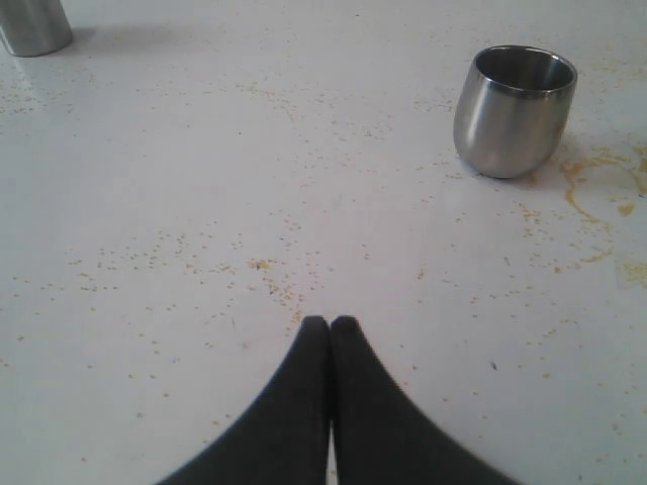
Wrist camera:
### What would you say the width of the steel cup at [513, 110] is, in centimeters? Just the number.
7.2

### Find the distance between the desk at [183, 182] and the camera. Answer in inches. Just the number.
14.4

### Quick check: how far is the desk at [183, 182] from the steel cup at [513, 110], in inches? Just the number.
9.2

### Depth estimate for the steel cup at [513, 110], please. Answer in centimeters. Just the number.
32.6

